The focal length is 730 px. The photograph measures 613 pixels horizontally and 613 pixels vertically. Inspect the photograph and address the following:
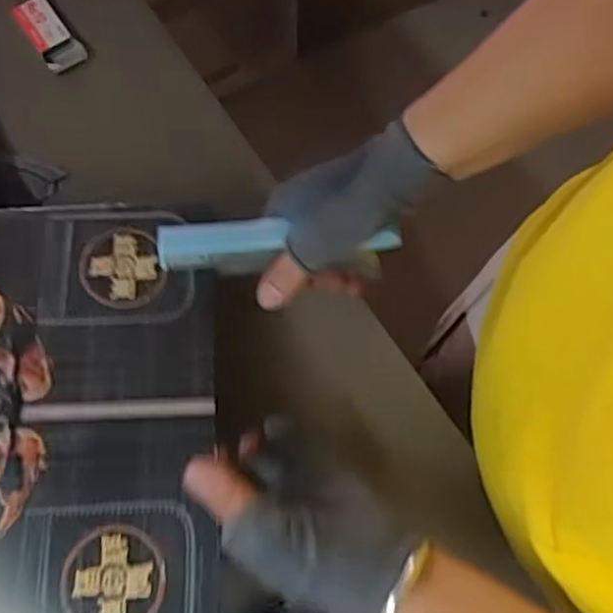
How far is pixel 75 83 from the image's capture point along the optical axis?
578 mm

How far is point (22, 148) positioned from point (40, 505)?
28.7 centimetres

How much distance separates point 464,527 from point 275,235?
0.786 feet

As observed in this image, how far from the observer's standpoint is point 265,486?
458 millimetres

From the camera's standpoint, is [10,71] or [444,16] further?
[444,16]

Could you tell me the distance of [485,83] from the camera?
0.404 m

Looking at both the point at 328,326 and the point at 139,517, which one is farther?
the point at 328,326

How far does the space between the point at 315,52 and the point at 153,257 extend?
1040 mm

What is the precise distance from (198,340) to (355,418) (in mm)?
138

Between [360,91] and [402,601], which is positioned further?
[360,91]

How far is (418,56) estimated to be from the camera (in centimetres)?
145.6

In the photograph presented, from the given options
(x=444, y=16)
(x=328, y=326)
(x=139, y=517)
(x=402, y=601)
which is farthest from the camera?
(x=444, y=16)

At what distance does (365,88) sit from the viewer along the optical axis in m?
1.472

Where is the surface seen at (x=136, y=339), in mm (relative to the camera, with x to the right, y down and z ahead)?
(-106, 19, 452)

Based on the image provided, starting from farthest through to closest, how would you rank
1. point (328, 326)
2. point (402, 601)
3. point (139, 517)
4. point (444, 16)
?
point (444, 16)
point (328, 326)
point (139, 517)
point (402, 601)

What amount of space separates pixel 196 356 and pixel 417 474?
18.4 cm

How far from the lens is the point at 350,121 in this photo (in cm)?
148.4

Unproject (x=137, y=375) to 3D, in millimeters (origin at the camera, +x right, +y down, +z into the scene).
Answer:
(-102, 41, 441)

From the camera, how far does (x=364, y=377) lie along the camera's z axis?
0.532 m

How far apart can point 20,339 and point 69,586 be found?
5.67 inches

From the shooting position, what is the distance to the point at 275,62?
4.691 feet

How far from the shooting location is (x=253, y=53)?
142.7cm

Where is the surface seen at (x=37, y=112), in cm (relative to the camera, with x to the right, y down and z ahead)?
(-21.5, -15.6, 56.7)
